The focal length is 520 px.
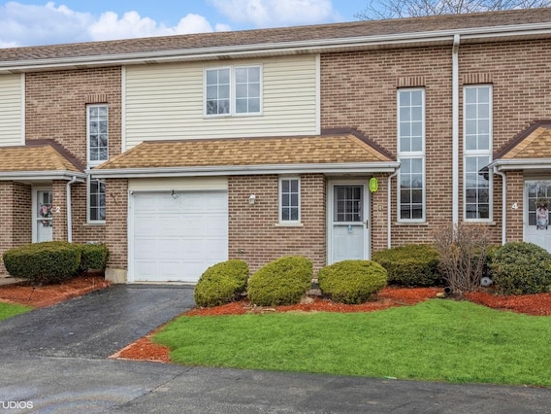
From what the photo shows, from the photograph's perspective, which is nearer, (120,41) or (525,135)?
(525,135)

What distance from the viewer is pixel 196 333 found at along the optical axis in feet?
25.7

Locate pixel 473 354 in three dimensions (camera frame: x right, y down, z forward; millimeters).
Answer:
(2514, 1864, 6665)

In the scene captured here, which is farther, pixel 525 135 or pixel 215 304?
pixel 525 135

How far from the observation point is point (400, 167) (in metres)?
13.1

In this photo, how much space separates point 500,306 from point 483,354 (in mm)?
2868

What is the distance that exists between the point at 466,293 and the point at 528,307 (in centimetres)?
132

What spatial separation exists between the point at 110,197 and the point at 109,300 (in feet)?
10.5

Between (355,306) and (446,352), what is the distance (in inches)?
101

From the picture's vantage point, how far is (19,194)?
14.1 metres

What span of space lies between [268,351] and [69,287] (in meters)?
7.17

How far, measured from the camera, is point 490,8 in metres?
24.4

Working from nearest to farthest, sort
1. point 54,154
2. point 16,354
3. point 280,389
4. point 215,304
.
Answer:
point 280,389
point 16,354
point 215,304
point 54,154

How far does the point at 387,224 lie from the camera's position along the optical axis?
12.5m

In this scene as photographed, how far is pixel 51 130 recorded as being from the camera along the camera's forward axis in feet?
48.9

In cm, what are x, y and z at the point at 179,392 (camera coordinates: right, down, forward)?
(-103, 198, 556)

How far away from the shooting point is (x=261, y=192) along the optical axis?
12.6 metres

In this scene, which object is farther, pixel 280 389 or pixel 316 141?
pixel 316 141

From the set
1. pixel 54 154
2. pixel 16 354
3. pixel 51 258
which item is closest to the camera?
pixel 16 354

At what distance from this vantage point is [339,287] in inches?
368

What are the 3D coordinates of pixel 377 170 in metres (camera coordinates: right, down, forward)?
(2.35, -0.84, 12.05)

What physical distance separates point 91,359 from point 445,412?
15.1ft

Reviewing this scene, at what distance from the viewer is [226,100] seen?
14.0 meters
